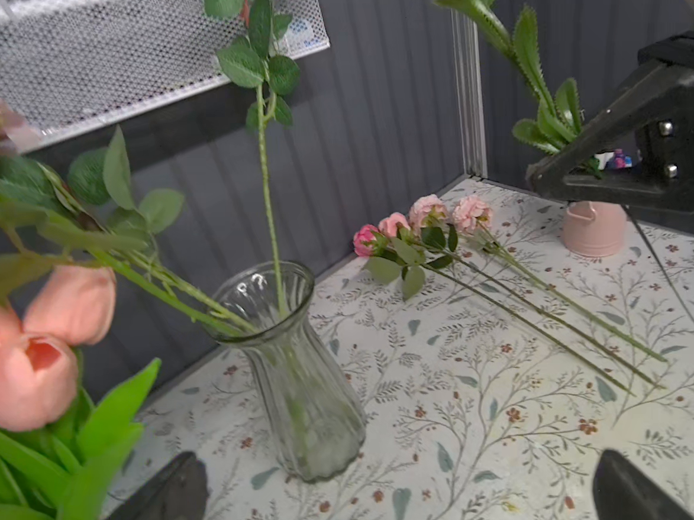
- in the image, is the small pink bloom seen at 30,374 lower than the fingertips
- no
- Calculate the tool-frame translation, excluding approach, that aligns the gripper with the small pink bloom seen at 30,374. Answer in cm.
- left: 15.6 cm, down: 3.5 cm
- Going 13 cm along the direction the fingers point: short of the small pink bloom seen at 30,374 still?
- no
